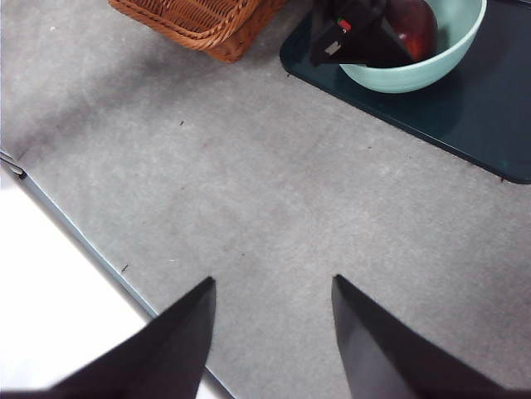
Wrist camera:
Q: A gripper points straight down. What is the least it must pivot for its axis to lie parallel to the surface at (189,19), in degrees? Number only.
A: 88
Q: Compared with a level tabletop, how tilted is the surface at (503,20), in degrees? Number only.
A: 0
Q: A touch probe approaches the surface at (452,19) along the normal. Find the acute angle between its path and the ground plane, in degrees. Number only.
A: 31
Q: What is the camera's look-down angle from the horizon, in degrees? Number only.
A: 62
